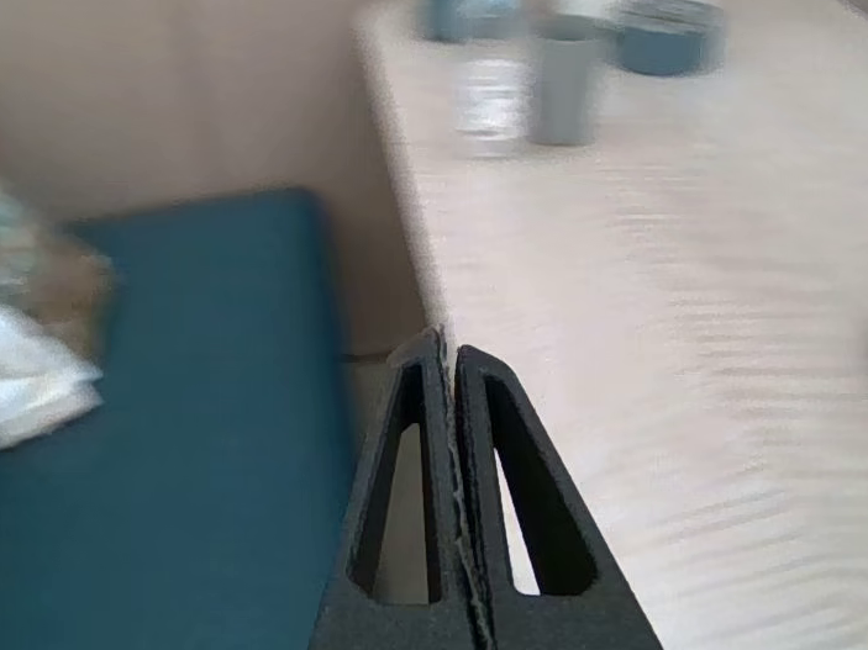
- Estimate the distance between the camera and the grey-blue cup at x=568, y=33. (in cm) Answer in JSON.
- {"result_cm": 80.4}
- The grey-blue cup at x=568, y=33: how long in cm? Answer in JSON.
- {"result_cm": 12.7}
- What would you say the width of the grey-blue cup at x=568, y=33 is in cm? Answer in JSON.
- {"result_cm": 6.2}
